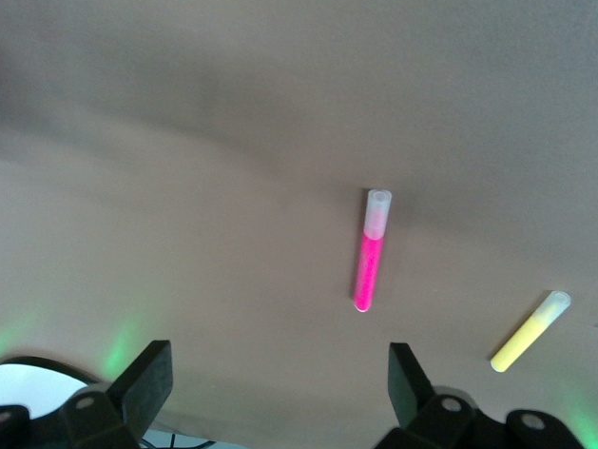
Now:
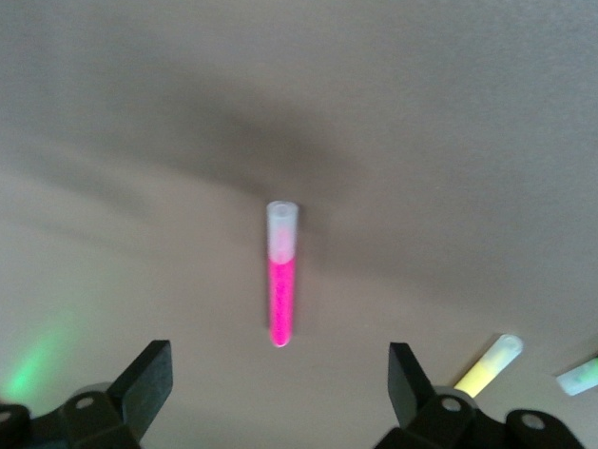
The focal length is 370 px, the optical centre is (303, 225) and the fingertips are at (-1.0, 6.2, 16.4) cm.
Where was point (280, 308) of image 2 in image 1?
[368, 278]
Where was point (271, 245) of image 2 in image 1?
[366, 223]
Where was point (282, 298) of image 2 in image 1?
[371, 269]
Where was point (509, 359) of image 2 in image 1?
[559, 311]
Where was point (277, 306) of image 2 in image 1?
[365, 276]
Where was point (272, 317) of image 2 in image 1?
[358, 285]
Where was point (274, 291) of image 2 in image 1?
[364, 264]
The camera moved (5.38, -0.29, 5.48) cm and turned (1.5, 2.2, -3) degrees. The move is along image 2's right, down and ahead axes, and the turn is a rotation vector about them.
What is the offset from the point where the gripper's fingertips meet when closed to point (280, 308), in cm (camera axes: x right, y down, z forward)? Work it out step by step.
In image 1: (368, 278)
Lens distortion: small
Corrected for the turn = (368, 278) rotated by (-1.5, -2.2, 3) degrees = (351, 291)
Shift in x = 351 − 280 = 71 px
Pixels from centre = 351 − 303 = 48 px
Depth = (focal length × move right − pixels from centre × move ahead) ÷ shift = (370 × 5.38 − 48 × 5.48) ÷ 71 = (1990.6 − 263.04) ÷ 71 = 1727.56 ÷ 71 = 24.3 cm
Right of the camera = (x − centre x) × depth ÷ focal length = (280 − 303) × 24.3 ÷ 370 = -1.5 cm
Down from the camera = (y − centre y) × depth ÷ focal length = (308 − 225) × 24.3 ÷ 370 = 5.5 cm
From the fingertips = (right, down, depth) − fingertips = (-1.5, 5.5, 24.3) − (-1.0, 6.2, 16.4) = (-0.5, -0.7, 7.9) cm
If I closed now, would that point be between the fingertips? no
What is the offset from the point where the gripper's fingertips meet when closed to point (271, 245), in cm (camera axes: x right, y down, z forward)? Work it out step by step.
In image 1: (366, 223)
Lens distortion: small
Corrected for the turn = (366, 223) rotated by (-1.5, -2.2, 3) degrees = (351, 236)
Shift in x = 351 − 271 = 80 px
Pixels from centre = 351 − 303 = 48 px
Depth = (focal length × move right − pixels from centre × move ahead) ÷ shift = (370 × 5.38 − 48 × 5.48) ÷ 80 = (1990.6 − 263.04) ÷ 80 = 1727.56 ÷ 80 = 21.6 cm
Right of the camera = (x − centre x) × depth ÷ focal length = (271 − 303) × 21.6 ÷ 370 = -1.9 cm
Down from the camera = (y − centre y) × depth ÷ focal length = (245 − 225) × 21.6 ÷ 370 = 1.2 cm
From the fingertips = (right, down, depth) − fingertips = (-1.9, 1.2, 21.6) − (-1.0, 6.2, 16.4) = (-0.9, -5.0, 5.2) cm
If I closed now, would that point be between the fingertips? no
